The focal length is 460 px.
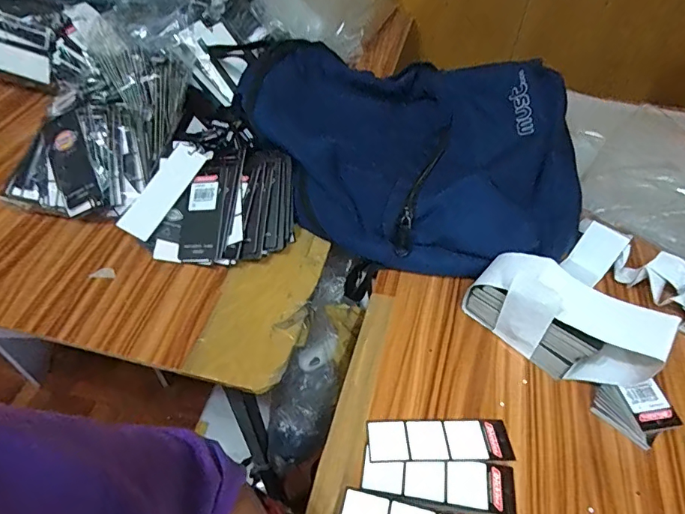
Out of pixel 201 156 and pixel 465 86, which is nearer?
pixel 201 156

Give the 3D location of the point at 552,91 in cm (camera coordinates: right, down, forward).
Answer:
(26.5, -20.9, 58.1)

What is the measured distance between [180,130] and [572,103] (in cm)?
60.1

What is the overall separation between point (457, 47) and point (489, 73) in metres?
0.493

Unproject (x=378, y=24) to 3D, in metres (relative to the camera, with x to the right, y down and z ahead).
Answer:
(0.072, -0.472, 0.934)

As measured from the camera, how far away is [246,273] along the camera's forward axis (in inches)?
19.95

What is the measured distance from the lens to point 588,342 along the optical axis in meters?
0.394

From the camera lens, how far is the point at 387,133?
0.582 metres

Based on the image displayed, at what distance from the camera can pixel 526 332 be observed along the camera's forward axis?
16.72 inches

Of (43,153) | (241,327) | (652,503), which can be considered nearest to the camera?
(652,503)

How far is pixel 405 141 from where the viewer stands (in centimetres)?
58.4

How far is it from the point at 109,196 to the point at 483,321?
441 millimetres

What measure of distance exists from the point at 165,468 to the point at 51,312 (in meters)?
0.303

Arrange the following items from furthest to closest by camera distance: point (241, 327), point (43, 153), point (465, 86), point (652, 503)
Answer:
1. point (465, 86)
2. point (43, 153)
3. point (241, 327)
4. point (652, 503)

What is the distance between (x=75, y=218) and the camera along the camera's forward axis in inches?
21.39

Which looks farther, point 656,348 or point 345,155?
point 345,155

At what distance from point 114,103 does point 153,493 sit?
18.56 inches

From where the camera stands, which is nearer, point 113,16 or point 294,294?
point 294,294

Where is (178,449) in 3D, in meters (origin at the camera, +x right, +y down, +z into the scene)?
(-0.096, 0.112, 0.269)

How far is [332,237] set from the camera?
0.538 meters

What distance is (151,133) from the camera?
1.854ft

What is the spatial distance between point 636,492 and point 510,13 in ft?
3.114

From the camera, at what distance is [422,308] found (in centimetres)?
48.6
